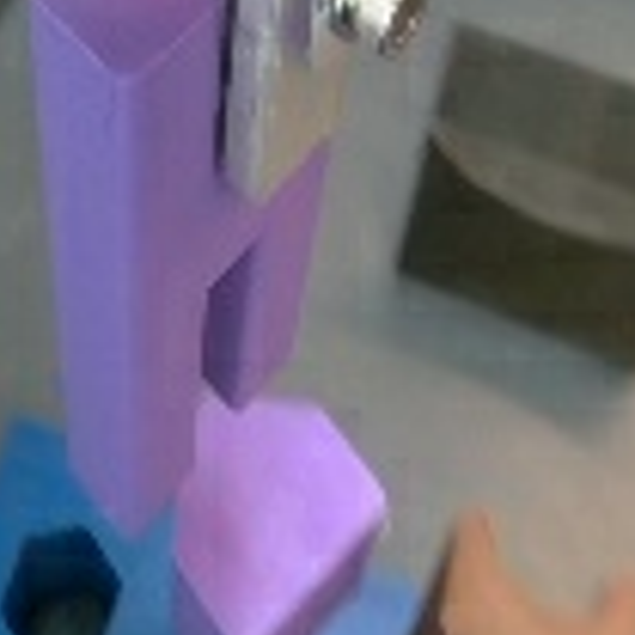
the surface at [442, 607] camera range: 252 millimeters
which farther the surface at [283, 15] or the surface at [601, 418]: The surface at [601, 418]
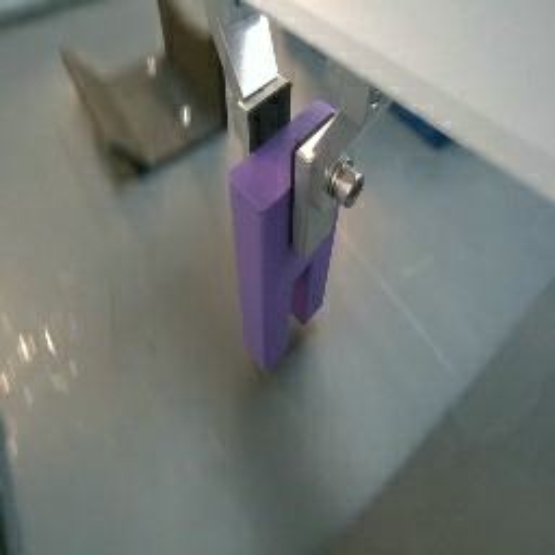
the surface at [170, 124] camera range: 310 millimeters
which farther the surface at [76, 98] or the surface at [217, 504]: The surface at [76, 98]
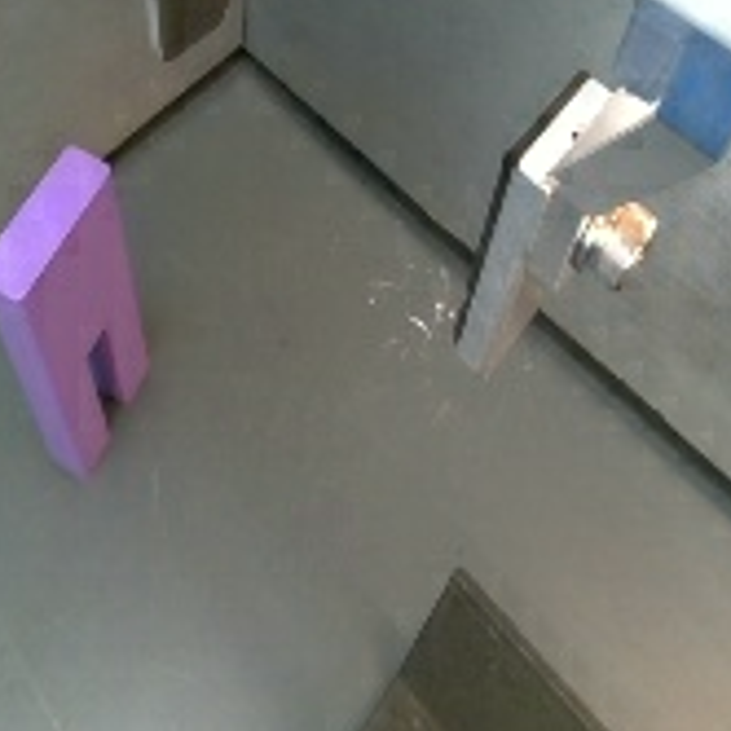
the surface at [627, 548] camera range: 313 millimeters
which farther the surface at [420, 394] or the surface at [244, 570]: The surface at [420, 394]
